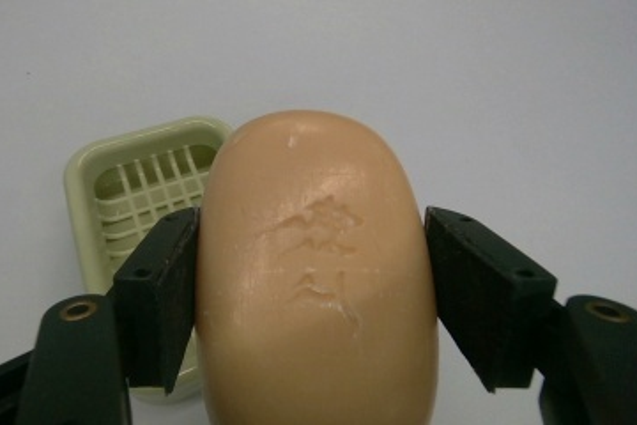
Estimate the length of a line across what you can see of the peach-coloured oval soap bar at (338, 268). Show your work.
Real size ~ 5.0 cm
Edge pixels: (199, 268), (429, 268)
Apparent size = 429 - 199 = 230 px
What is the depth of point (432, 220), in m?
0.090
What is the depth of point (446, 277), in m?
0.084
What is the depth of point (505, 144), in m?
0.250
